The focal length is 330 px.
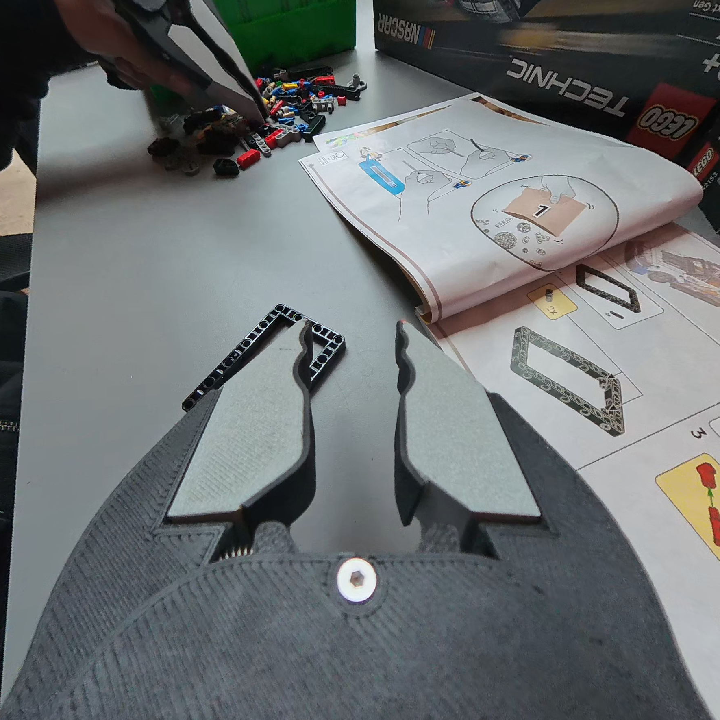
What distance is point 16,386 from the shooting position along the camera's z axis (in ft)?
0.729

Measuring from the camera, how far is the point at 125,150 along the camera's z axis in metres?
0.354

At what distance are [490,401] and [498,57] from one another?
38.6cm

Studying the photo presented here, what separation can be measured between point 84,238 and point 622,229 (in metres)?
0.409

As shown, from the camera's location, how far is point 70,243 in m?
0.280

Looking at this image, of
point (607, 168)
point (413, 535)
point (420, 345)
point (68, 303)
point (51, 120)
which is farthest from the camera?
point (51, 120)

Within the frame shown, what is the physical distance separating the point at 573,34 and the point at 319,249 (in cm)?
26.6

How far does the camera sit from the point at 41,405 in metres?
0.203

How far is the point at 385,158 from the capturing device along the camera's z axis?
29.9cm

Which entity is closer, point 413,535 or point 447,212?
point 413,535

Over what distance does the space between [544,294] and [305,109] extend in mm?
320

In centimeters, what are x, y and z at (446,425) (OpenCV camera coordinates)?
(2.2, 1.7, 8.4)

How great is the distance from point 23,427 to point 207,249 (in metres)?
0.166

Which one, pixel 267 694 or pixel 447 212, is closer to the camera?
pixel 267 694

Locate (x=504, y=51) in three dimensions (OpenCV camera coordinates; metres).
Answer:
(0.136, -0.289, 0.306)

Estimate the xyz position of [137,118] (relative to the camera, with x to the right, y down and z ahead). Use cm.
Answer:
(-26.9, -29.2, 39.0)

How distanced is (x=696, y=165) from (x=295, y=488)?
353 millimetres

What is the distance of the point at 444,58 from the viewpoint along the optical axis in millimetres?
356

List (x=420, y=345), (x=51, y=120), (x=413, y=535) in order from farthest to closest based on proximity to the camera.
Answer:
(x=51, y=120), (x=413, y=535), (x=420, y=345)

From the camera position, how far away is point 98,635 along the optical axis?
0.047 m

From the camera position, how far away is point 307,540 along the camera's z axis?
0.154 metres

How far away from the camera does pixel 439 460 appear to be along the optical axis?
0.074m

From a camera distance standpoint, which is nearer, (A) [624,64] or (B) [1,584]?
(B) [1,584]
